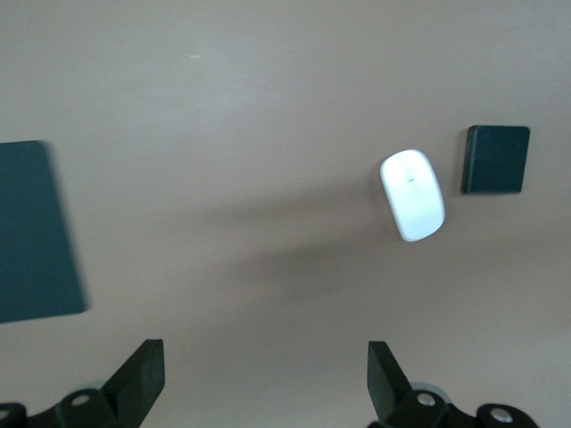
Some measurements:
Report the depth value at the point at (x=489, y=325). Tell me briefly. Somewhere near 489 millimeters.
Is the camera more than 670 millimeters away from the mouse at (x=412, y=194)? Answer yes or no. no
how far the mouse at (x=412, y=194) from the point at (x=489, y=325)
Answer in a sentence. I'd say 244 millimeters.
